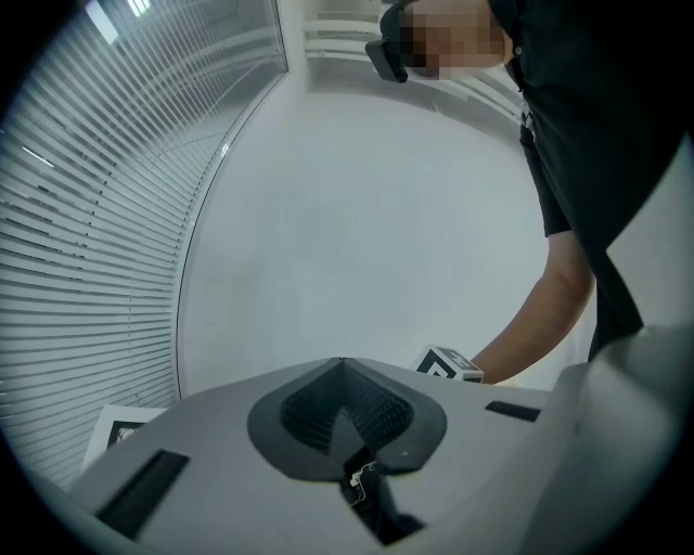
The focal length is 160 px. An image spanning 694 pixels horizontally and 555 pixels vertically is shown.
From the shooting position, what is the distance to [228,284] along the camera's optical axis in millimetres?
592

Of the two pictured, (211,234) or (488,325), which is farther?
(488,325)

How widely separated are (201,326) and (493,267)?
143.8 cm

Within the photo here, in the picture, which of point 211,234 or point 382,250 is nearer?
point 211,234

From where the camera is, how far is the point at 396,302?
71.4 cm

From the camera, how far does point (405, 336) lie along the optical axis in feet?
2.33

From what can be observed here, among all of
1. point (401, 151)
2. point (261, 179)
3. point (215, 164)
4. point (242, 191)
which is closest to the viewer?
point (215, 164)

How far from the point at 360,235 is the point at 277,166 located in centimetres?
59.1

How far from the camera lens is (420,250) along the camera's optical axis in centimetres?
74.0

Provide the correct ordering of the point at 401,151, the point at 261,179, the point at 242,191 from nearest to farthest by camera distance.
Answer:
1. the point at 242,191
2. the point at 261,179
3. the point at 401,151

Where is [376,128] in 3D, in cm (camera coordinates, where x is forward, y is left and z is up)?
(81.4, -19.3, 94.7)

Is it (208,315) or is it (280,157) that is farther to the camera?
(280,157)

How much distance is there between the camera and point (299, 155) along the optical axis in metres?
0.75

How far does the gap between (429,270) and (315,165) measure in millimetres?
792

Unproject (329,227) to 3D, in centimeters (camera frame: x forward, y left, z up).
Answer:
(71.8, 7.8, 22.9)

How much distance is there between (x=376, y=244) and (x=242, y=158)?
2.318 ft

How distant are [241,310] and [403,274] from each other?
2.430 feet

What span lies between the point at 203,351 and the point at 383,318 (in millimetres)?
742

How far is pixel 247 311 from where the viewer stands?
0.65 m

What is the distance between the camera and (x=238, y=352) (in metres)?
0.59

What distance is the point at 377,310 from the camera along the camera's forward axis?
70.7cm

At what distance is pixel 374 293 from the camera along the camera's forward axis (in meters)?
0.71

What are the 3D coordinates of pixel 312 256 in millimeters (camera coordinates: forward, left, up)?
(701, 146, 93)
